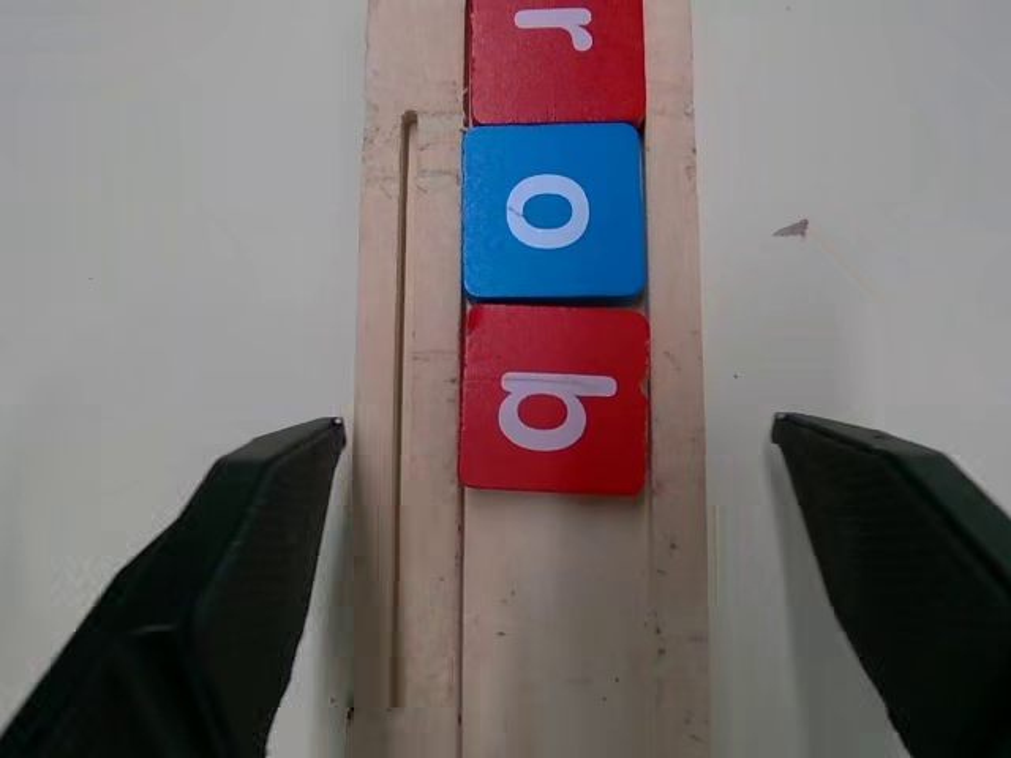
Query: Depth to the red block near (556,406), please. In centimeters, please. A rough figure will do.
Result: about 10 centimeters
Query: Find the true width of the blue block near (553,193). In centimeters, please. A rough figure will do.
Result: about 3 centimeters
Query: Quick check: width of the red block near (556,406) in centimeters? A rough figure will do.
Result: about 3 centimeters
